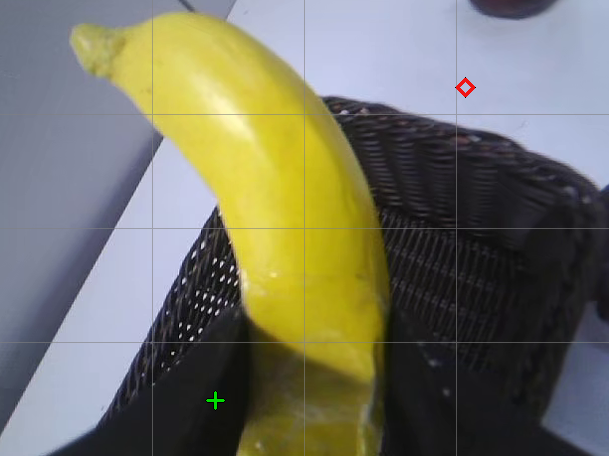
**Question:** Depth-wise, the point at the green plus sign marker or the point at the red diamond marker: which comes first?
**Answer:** The point at the green plus sign marker.

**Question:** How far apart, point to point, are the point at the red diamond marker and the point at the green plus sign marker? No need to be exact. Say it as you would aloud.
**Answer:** Thirty-three centimetres.

